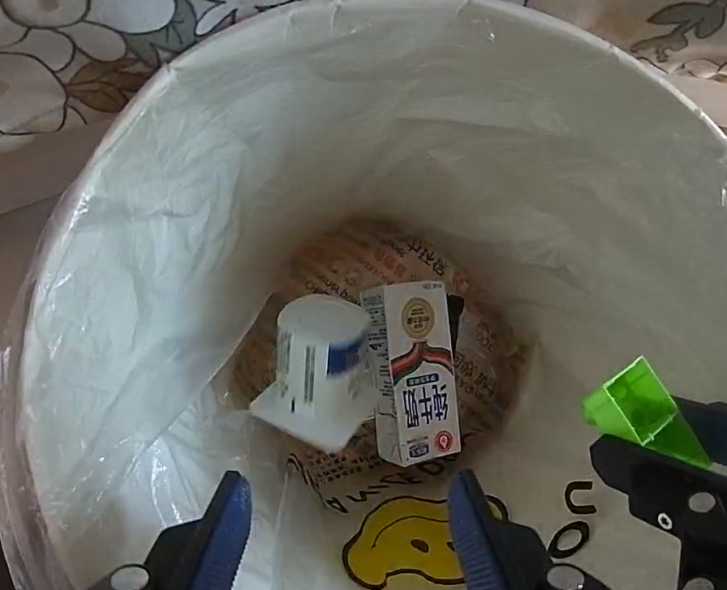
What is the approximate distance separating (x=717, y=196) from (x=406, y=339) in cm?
22.3

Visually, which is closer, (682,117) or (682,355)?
(682,117)

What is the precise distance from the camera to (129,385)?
0.145 metres

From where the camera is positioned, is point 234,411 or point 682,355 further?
point 234,411

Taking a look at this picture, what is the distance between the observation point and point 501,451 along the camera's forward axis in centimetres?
30.9

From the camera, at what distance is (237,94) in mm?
130

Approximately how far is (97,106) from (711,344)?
227mm

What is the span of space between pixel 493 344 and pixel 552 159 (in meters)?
0.228

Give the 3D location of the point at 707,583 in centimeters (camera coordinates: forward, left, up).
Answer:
(6.6, -6.8, -5.2)

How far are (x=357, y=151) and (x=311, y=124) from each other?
0.044 m

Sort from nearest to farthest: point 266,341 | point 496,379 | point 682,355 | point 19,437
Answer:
point 19,437
point 682,355
point 266,341
point 496,379

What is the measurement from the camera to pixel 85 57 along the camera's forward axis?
94mm

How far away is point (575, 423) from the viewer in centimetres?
25.7

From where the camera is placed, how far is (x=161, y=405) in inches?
6.65

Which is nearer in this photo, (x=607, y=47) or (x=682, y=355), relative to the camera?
(x=607, y=47)

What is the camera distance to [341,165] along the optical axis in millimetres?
225

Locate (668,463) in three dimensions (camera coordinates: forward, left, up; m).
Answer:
(0.109, -0.082, -0.042)

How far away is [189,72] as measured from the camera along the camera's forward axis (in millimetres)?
108

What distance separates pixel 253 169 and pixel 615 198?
139mm

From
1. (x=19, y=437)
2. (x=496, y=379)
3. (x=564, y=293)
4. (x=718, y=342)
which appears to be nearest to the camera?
(x=19, y=437)

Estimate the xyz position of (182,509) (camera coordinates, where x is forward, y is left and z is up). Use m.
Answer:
(0.162, 0.067, -0.077)

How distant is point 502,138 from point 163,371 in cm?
15.6

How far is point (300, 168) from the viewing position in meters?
0.209
